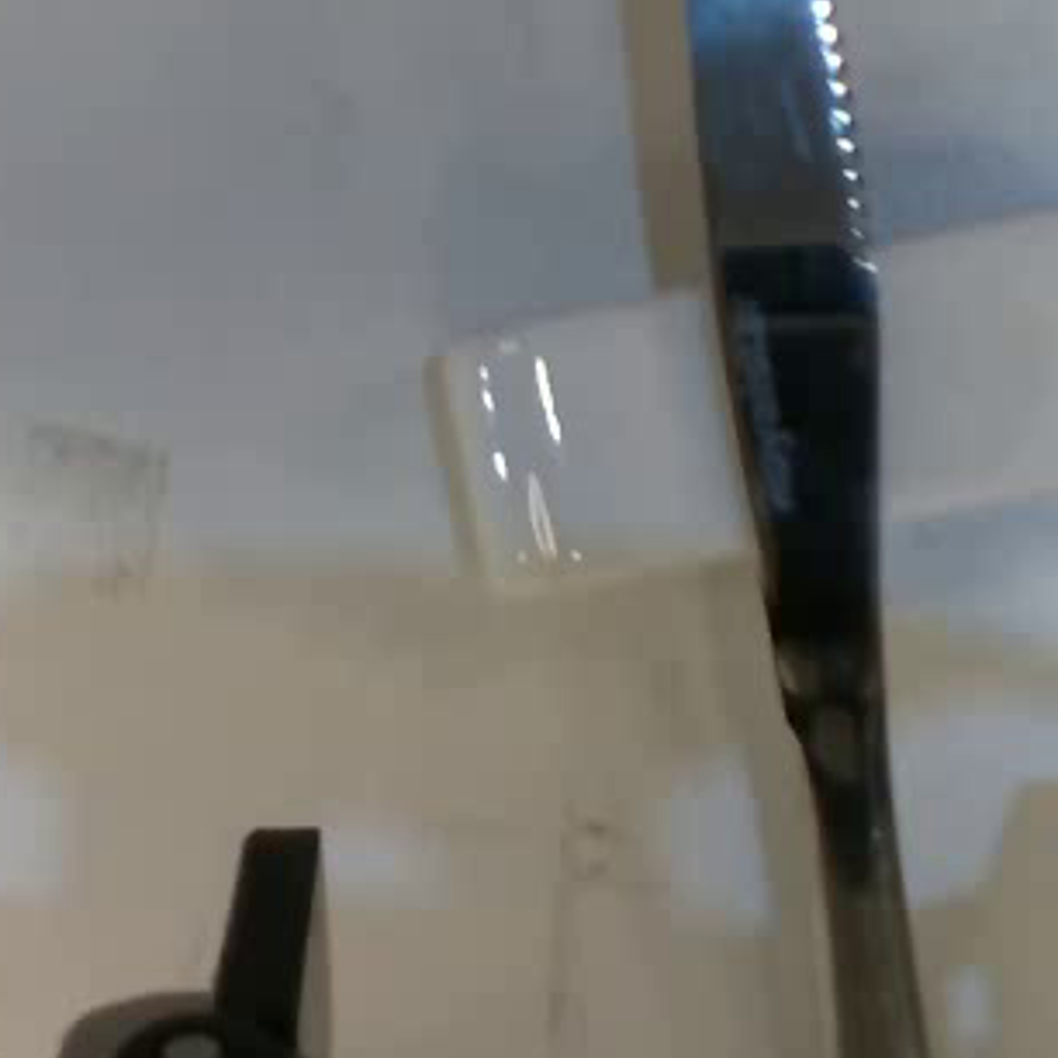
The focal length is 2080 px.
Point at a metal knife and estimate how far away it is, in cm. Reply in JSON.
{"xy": [803, 347], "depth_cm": 22.9}
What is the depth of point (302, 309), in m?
0.260
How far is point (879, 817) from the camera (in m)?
0.242
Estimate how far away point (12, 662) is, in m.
0.266
